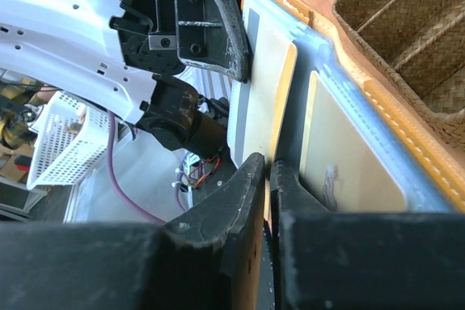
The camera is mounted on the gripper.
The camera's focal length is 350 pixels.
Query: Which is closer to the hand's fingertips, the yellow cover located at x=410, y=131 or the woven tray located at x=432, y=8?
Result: the yellow cover
